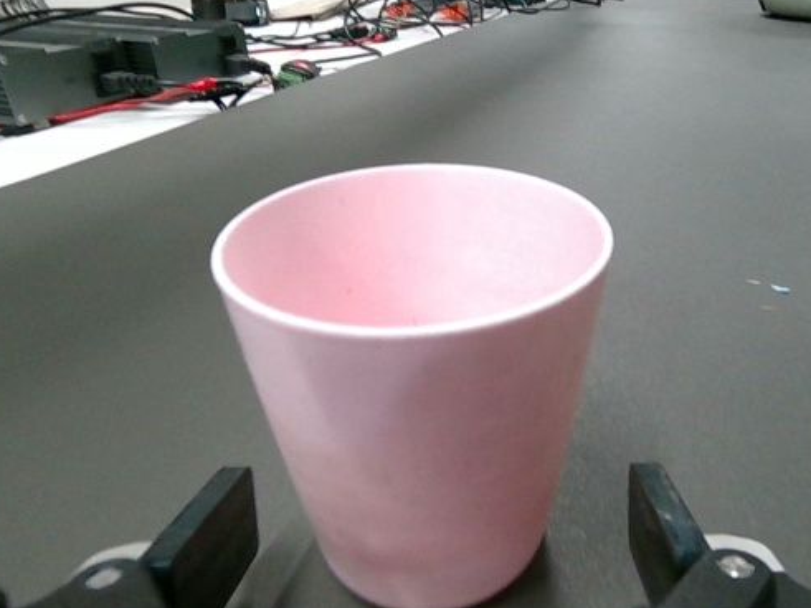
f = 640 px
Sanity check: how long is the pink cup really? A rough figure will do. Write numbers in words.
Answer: ten centimetres
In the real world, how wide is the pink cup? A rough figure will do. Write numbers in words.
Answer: six centimetres
